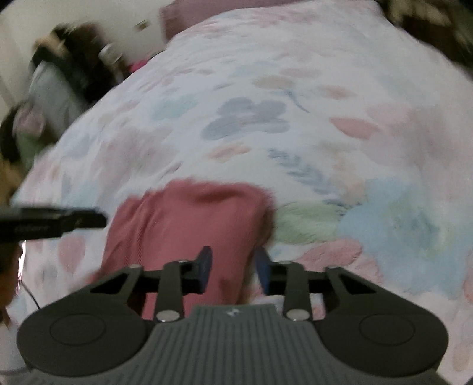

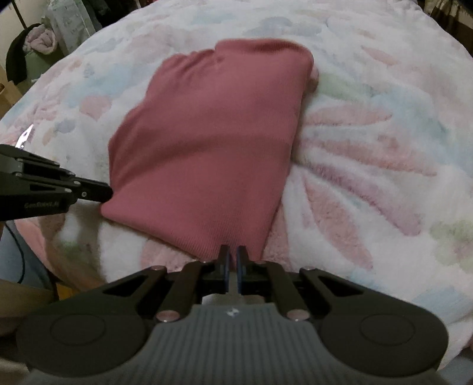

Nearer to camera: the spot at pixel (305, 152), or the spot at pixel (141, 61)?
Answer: The spot at pixel (305, 152)
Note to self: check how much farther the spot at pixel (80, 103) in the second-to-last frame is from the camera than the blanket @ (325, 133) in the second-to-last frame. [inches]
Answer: 55.4 inches
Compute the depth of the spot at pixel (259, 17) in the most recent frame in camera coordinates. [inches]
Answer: 16.2 inches
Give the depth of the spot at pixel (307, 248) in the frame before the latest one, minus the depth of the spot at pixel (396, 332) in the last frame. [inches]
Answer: 6.7 inches
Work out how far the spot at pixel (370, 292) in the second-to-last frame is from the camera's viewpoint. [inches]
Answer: 2.6 inches
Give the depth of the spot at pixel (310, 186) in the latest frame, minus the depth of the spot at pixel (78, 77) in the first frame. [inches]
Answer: -57.5 inches
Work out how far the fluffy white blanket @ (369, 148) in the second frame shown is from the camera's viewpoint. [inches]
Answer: 7.1 inches
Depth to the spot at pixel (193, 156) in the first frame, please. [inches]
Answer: 14.5 inches
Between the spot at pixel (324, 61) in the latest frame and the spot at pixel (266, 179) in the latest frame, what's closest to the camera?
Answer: The spot at pixel (266, 179) in the latest frame
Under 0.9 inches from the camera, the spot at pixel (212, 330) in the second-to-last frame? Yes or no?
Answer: No
